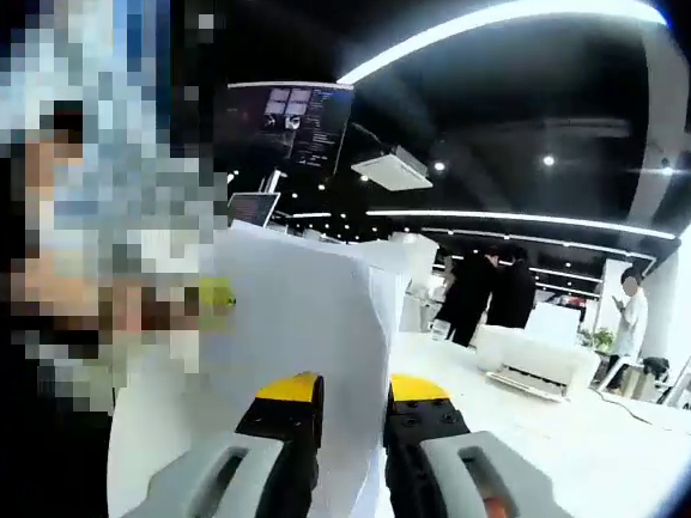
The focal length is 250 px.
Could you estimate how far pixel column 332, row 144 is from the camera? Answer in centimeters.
The camera is 81.4 cm from pixel column 332, row 144.

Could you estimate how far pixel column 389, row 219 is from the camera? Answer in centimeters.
The camera is 587.1 cm from pixel column 389, row 219.

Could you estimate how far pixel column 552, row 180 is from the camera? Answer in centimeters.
The camera is 246.7 cm from pixel column 552, row 180.

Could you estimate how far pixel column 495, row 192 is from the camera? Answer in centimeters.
The camera is 341.5 cm from pixel column 495, row 192.

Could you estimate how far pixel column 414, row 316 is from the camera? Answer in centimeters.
The camera is 183.6 cm from pixel column 414, row 316.

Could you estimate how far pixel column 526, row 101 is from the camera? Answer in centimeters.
The camera is 159.6 cm from pixel column 526, row 101.

